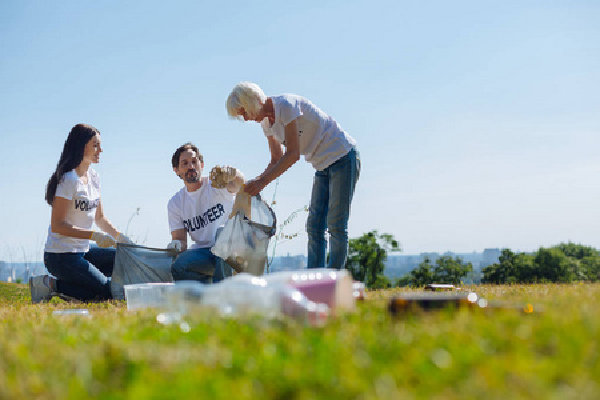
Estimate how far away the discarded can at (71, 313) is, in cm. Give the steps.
Edge pixels: (52, 311), (89, 312)
Physical size ≈ 25.2 cm
Size in pixels = √((89 - 52)² + (312 - 311)²) = 37 px
Focal length ≈ 540 px
Distance from the camera = focal length × physical size / size in pixels = 540 × 25.2 / 37 = 367.8 cm
